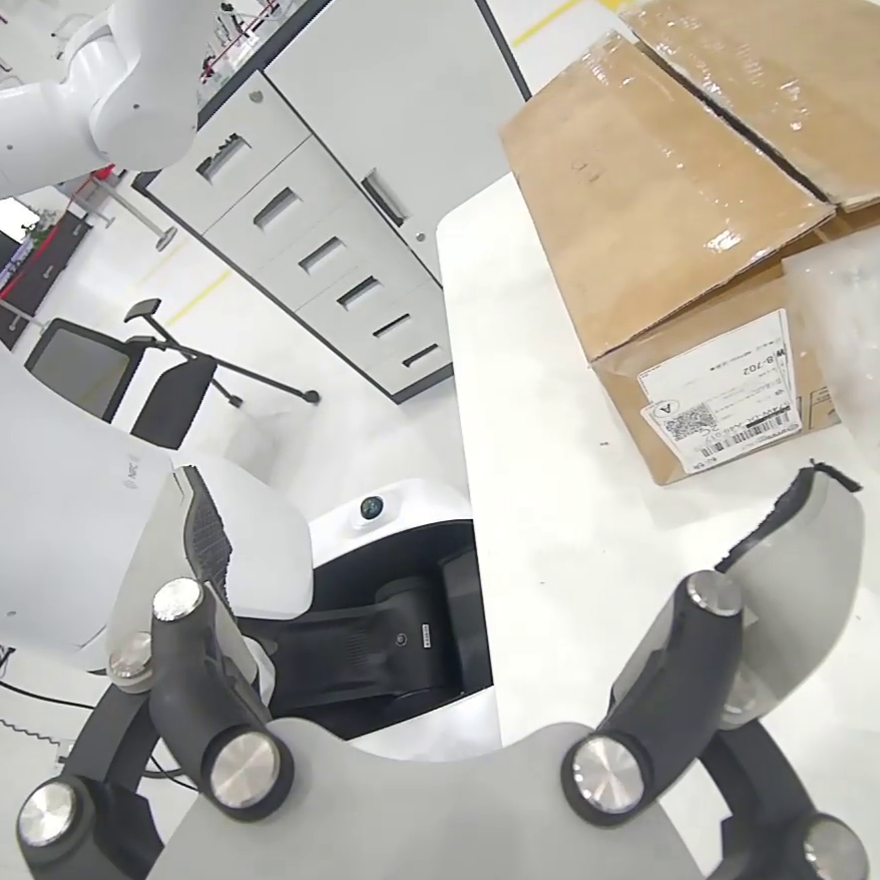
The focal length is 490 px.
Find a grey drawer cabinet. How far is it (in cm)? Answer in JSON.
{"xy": [336, 211], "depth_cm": 97.5}
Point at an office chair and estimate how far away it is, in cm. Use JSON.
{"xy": [176, 401], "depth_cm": 135.2}
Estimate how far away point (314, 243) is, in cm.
101.8
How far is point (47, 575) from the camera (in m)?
0.37
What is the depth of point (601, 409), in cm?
42.7
